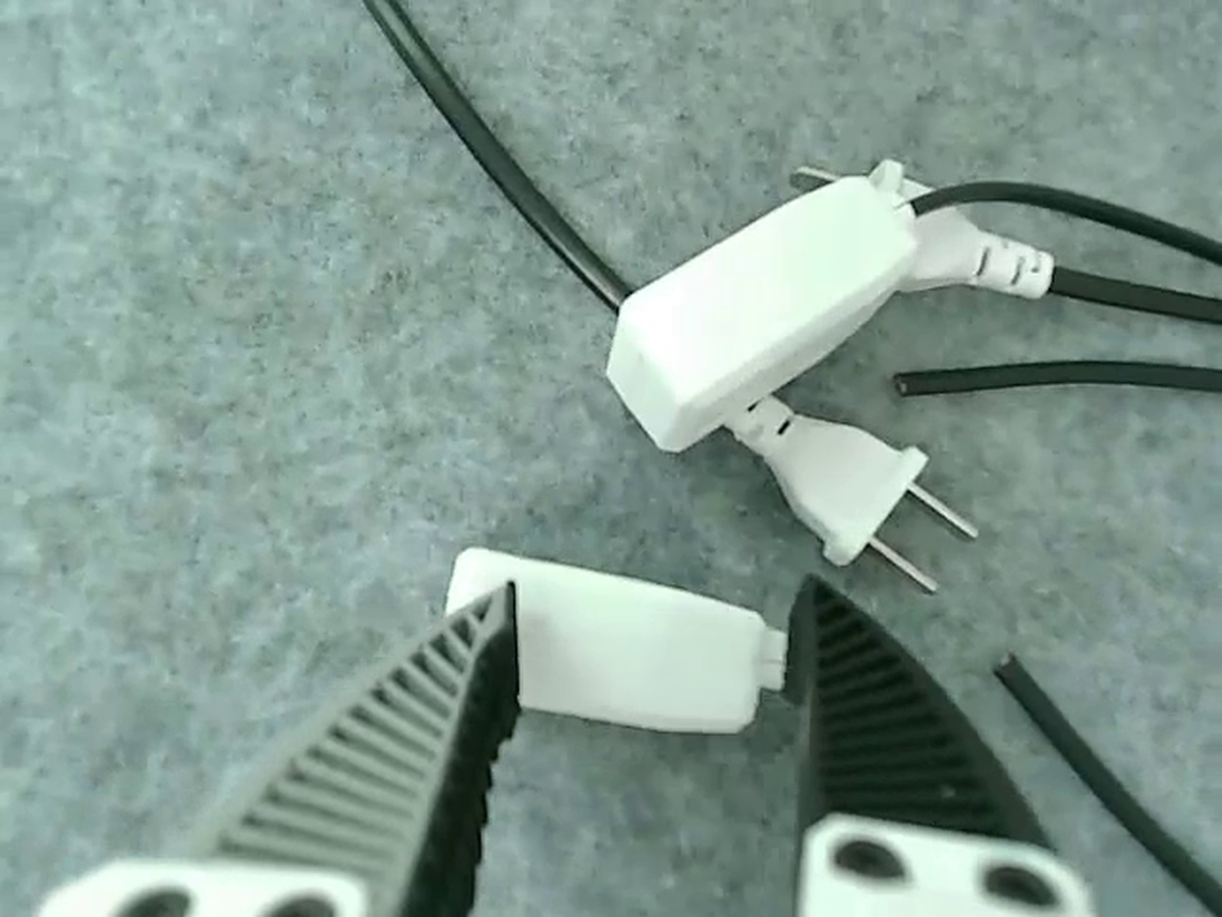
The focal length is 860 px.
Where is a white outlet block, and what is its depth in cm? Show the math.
Position in the image: (621, 660)
Opposite edges: (599, 719), (627, 578)
Size in pixels = √((627 - 599)² + (719 - 578)²) = 144 px
True size ≈ 2.1 cm
Distance = focal length · true size / size in pixels = 860 · 2.1 / 144 = 12.5 cm
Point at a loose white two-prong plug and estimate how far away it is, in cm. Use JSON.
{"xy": [850, 488], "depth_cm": 15.5}
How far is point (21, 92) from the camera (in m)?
0.16
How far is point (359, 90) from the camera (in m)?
0.17
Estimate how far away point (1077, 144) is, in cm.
18.7
